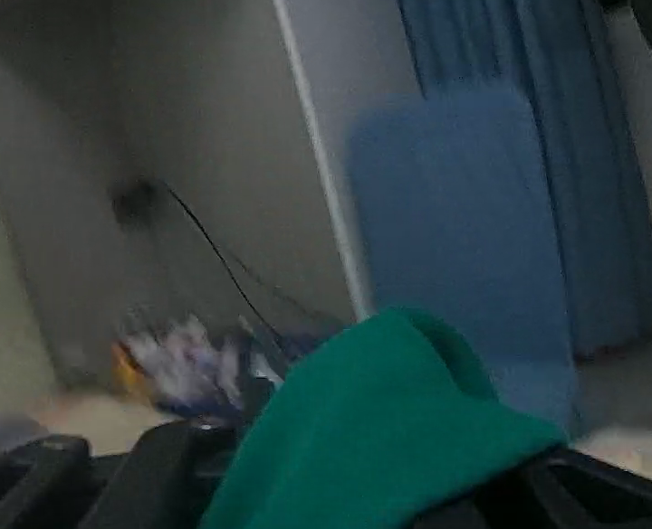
The camera depth at the spot at pixel 66,221 is 1.33 metres.
Going straight from the spot at pixel 342,83 to the spot at pixel 572,123 covers 0.81 metres.
The range from the camera to the spot at pixel 572,123 is 1.88 metres.
Comparing the spot at pixel 473,208 and the spot at pixel 557,149, the more distant object is the spot at pixel 557,149.
Comparing how far the spot at pixel 342,83 and the spot at pixel 110,407 are from the camera, the nearer is the spot at pixel 110,407.
Seen from the camera, the spot at pixel 68,139 lies at a depth of 1.36 metres.
Measured point to point, the spot at pixel 557,149 and the spot at pixel 110,407 are 1.51 metres apart.
The direct distance between the spot at pixel 473,208 and the spot at pixel 68,139 works out to 0.86 metres.
